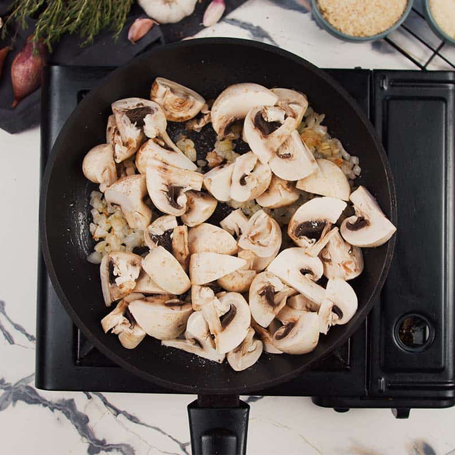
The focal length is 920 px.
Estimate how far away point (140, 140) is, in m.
0.721
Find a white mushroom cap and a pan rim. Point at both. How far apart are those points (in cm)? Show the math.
White mushroom cap: at (238, 103), depth ≈ 71.8 cm
Pan rim: at (276, 379), depth ≈ 66.8 cm
Difference in the image plane ≈ 20.9 cm
Depth difference = 71.8 - 66.8 = 5.0 cm
Total distance = sqrt(difference in the image plane^2 + depth difference^2) = sqrt(20.9^2 + 5.0^2) = 21.5 cm
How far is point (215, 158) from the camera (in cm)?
74.8
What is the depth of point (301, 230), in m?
0.714
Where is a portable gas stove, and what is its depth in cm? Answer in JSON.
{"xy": [408, 294], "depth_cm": 74.1}
